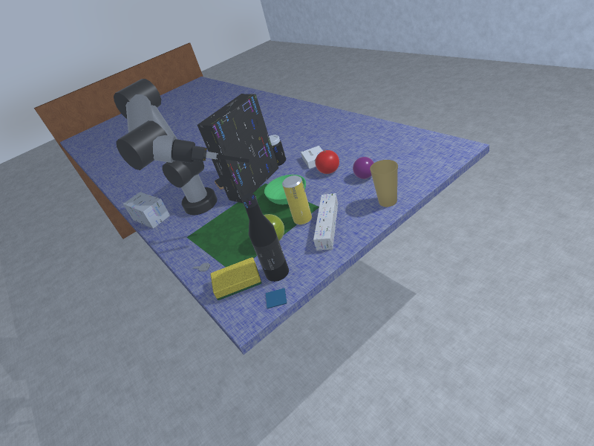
* **depth of the cup at <385, 181>:** 3.3 feet
* **nearer to lens (point <339, 142> / the box at <326, 222>):** the box at <326, 222>
* **closest between the sponge at <235, 279> and point <365, 358>:** the sponge at <235, 279>
* **the can at <297, 199> camera distance:** 3.4 feet
* **camera distance difference point <566, 317> vs point <300, 185>:** 1.5 feet
* **depth to point <328, 182>:** 4.0 feet
